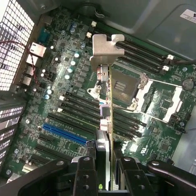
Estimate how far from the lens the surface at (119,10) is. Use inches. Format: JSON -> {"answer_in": 9.3}
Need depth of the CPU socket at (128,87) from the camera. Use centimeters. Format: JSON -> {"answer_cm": 28.9}
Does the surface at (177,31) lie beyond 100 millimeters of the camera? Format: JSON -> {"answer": true}
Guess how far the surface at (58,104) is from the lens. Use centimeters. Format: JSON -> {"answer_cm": 26.8}
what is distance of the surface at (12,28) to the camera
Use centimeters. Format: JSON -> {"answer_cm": 19.5}
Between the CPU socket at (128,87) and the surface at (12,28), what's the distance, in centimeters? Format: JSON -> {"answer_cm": 19.8}
